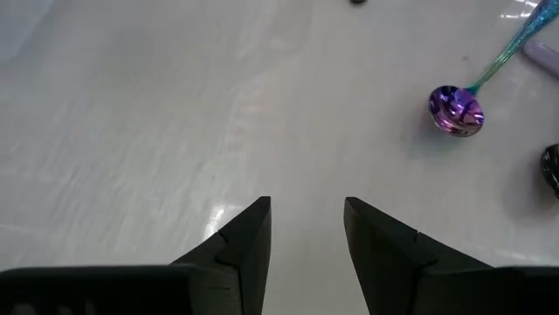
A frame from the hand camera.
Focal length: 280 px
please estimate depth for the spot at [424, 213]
Looks like 7.9 inches.
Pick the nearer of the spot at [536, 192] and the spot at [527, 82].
The spot at [536, 192], I think.
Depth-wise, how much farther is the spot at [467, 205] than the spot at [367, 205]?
Something like 4.2 inches.
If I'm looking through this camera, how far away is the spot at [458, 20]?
Somewhere near 10.2 inches.
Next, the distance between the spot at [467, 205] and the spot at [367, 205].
About 5.9 inches apart.
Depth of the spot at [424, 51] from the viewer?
Around 9.8 inches.
